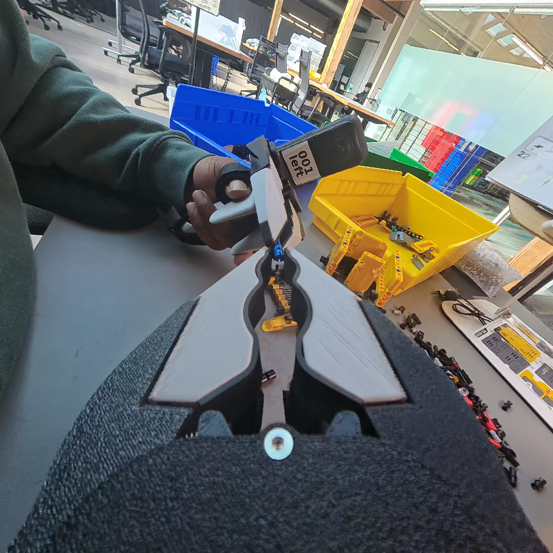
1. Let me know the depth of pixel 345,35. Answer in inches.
From where the picture was taken, pixel 345,35 is about 180.1 in away.
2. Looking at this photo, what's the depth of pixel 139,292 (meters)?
Pixel 139,292 has a depth from the camera of 0.234 m.
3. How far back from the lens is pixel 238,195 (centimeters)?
The depth of pixel 238,195 is 20.1 cm.
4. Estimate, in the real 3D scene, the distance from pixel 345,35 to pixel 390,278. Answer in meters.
Going straight from pixel 345,35 to pixel 390,278 covers 6.167 m.
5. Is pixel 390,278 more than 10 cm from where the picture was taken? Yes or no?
Yes.
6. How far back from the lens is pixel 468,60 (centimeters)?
The camera sees pixel 468,60 at a depth of 396.1 cm.
